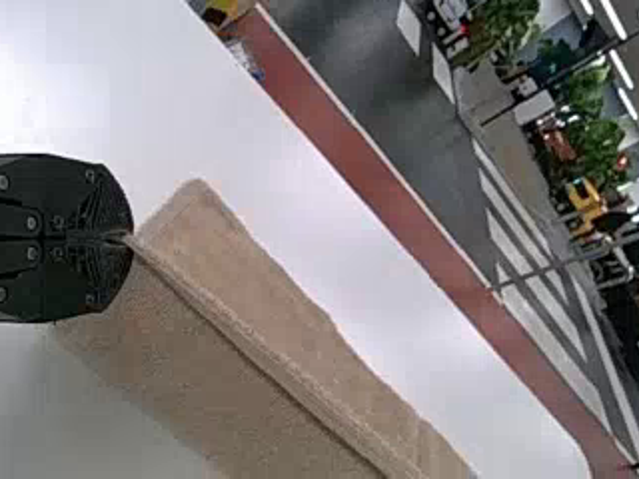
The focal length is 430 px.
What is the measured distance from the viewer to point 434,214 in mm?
3621

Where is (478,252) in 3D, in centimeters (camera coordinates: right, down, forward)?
(144.0, 11.8, 410.8)

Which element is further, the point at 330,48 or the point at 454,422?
the point at 330,48

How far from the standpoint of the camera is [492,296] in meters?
3.81

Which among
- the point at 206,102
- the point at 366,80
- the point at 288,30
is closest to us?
the point at 206,102

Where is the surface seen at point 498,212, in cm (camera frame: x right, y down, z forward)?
(216.6, -33.1, 550.2)

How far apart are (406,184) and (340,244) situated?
9.675 feet

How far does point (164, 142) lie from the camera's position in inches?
16.16

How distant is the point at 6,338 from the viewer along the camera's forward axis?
0.820ft

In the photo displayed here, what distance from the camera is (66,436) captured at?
260 mm

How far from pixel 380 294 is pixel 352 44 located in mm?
3984

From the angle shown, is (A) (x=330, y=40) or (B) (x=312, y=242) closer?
(B) (x=312, y=242)

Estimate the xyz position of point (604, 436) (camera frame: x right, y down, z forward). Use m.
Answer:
(2.776, 1.932, 4.505)

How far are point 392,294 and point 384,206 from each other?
7.550 feet

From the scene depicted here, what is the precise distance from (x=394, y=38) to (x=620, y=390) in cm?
550.4

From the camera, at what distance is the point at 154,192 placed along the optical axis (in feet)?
1.24

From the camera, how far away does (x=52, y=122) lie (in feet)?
1.07

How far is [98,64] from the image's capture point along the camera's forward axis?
1.261ft

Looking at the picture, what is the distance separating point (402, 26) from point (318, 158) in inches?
263.42

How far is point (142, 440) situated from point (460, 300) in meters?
3.11

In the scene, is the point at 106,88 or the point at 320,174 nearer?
the point at 106,88

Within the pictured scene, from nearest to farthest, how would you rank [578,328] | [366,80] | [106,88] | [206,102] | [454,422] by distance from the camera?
1. [106,88]
2. [206,102]
3. [454,422]
4. [366,80]
5. [578,328]

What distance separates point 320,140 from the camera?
2.61m
